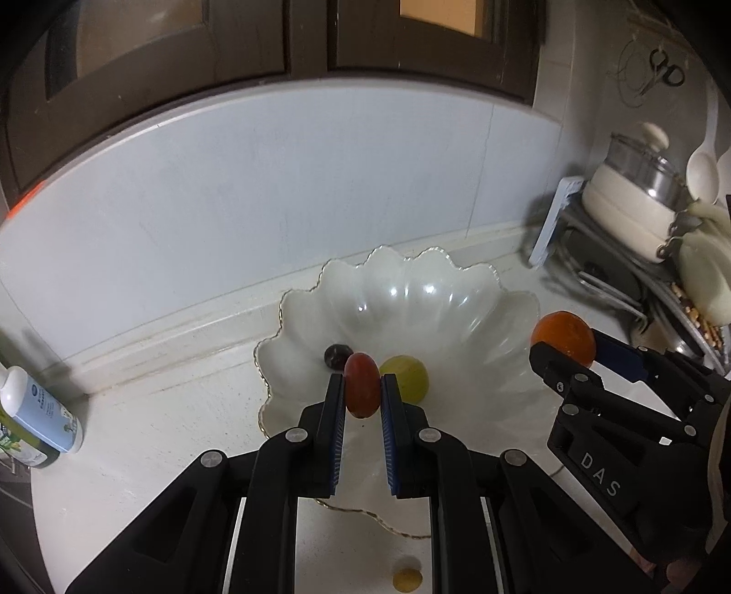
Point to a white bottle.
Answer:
[39, 411]

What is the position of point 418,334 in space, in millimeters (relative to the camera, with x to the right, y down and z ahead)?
(63, 27, 307)

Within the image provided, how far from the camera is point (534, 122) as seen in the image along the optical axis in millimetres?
271

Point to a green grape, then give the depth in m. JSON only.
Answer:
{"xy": [409, 377], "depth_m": 0.227}

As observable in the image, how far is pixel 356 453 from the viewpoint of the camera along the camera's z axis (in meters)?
0.214

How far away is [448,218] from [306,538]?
38.2 cm

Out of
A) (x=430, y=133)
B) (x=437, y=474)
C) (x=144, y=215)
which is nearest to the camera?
(x=437, y=474)

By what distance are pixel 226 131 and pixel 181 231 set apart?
0.314 ft

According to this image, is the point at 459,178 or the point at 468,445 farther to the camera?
the point at 459,178

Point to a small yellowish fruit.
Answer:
[407,580]

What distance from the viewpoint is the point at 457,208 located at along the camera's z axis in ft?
1.095

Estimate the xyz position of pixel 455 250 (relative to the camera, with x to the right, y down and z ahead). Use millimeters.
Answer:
(127, -82, 365)

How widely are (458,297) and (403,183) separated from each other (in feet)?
0.460

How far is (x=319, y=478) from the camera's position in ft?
0.206

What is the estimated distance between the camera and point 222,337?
0.946ft

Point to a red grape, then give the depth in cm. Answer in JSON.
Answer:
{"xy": [362, 384], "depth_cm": 11.2}

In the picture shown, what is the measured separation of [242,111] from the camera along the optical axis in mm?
160

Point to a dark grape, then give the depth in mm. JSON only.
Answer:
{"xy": [336, 355], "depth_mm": 262}

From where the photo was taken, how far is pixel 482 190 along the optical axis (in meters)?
0.329

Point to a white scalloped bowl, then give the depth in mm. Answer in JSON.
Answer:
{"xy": [457, 293], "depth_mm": 307}

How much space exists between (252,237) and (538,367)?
25.2 centimetres

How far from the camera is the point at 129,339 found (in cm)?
23.7

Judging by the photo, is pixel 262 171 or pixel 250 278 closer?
pixel 262 171
